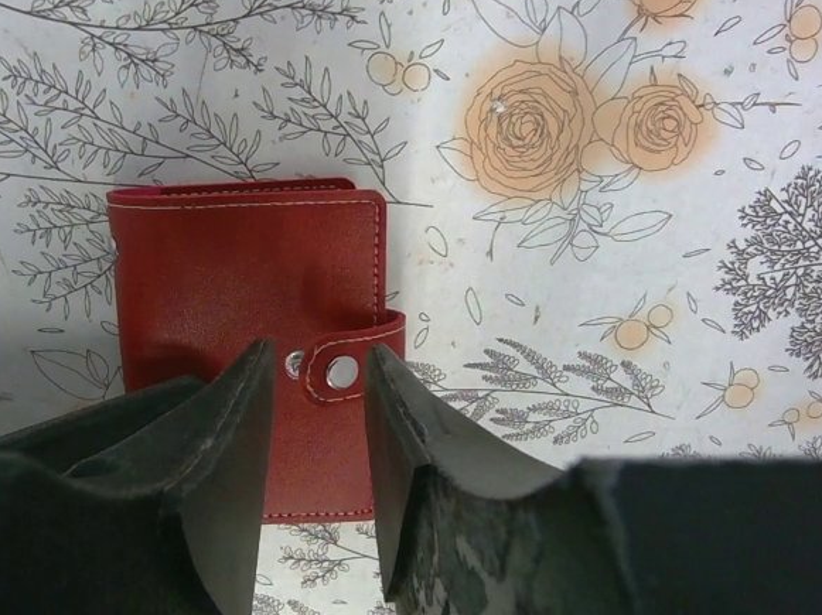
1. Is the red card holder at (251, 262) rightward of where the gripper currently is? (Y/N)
N
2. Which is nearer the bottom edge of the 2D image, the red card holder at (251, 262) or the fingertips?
the fingertips
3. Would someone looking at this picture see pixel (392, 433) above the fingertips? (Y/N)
N
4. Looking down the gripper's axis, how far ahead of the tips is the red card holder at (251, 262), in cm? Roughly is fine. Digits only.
4
